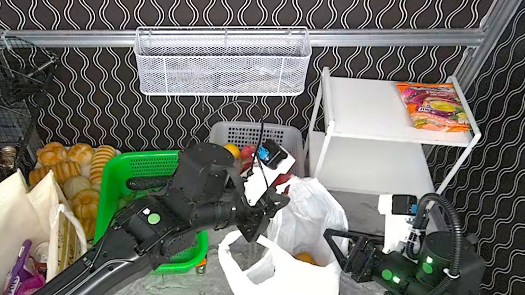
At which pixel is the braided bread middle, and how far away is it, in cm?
(78, 168), 116.4 cm
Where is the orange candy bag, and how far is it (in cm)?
(431, 107), 81.2 cm
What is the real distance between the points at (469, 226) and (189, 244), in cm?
86.3
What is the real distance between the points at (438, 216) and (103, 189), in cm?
95.3
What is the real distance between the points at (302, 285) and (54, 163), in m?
0.828
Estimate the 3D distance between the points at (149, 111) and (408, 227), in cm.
78.6
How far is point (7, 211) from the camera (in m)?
0.792
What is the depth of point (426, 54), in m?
1.002
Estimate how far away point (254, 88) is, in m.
0.923
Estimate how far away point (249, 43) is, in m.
0.939
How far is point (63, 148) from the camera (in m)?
1.201
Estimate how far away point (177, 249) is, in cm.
50.4
